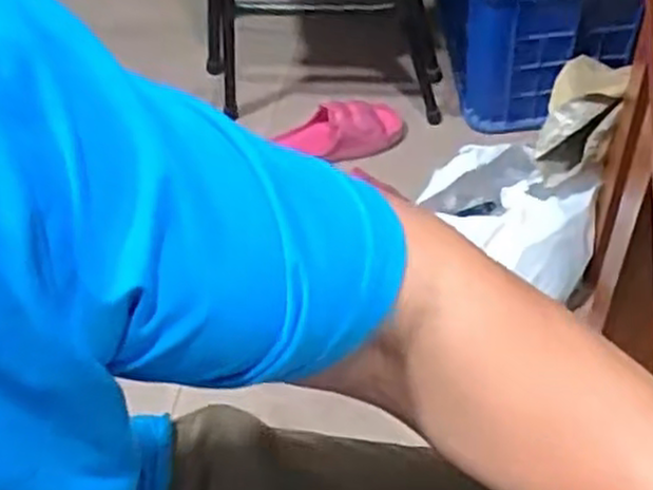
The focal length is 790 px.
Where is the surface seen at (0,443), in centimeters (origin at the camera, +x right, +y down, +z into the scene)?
(-9.3, 5.7, 24.4)

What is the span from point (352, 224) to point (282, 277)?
1.54 inches

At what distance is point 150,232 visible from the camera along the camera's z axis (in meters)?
0.23

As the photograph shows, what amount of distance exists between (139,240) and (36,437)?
0.232 ft

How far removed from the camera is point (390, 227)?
28.6 centimetres

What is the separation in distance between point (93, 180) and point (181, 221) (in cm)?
2.7

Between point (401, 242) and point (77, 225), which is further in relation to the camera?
point (401, 242)

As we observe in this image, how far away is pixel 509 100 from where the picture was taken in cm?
128.6

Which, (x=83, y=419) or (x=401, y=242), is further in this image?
(x=401, y=242)

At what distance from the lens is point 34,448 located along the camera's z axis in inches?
9.85

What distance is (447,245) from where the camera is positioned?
0.986 ft

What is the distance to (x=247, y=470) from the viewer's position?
18.89 inches

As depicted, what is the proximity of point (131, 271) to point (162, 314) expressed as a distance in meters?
0.02

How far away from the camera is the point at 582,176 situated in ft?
3.33

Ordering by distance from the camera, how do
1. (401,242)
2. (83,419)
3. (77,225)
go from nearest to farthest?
(77,225) → (83,419) → (401,242)

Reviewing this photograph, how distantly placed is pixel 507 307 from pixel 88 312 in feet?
0.48

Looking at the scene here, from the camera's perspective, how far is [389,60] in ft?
4.79

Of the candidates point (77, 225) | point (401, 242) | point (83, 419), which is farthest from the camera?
point (401, 242)

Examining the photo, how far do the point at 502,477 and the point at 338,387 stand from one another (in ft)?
0.25

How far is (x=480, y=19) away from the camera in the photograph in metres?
1.18

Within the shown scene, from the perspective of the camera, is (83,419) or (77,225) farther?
(83,419)

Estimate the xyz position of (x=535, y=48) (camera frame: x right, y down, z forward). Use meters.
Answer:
(0.322, -0.303, 1.197)

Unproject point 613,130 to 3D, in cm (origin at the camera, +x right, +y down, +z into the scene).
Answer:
(36.3, -14.6, 96.7)
